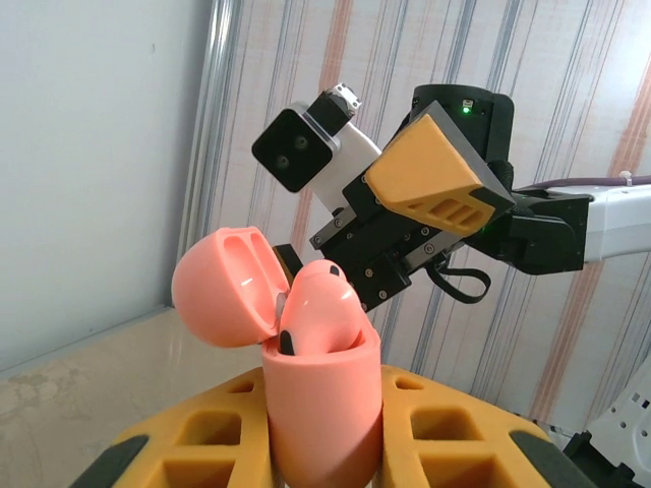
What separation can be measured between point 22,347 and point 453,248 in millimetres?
757

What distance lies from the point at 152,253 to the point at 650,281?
3.154 ft

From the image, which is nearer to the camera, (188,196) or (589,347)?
(589,347)

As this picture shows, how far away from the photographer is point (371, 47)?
2.439ft

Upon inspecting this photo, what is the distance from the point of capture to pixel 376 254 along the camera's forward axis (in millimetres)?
233

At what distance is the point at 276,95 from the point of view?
81.4 centimetres

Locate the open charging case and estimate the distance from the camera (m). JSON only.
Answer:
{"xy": [323, 408], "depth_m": 0.061}

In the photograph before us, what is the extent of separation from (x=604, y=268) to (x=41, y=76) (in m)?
0.936

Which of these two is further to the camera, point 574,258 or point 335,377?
point 574,258

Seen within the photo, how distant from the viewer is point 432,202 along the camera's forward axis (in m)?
0.145

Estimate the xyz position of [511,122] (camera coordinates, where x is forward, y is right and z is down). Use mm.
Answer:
(282, 136, -85)

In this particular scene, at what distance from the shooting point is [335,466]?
6.3 centimetres

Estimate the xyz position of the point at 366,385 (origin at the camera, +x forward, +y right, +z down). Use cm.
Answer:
(6.4, 0.7, 2.3)

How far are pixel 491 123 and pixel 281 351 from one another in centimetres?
26.5

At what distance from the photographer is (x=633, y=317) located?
651 millimetres

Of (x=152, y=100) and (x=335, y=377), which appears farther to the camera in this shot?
(x=152, y=100)

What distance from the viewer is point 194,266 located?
71mm

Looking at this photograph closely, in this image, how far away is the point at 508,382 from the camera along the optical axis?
72.4 cm
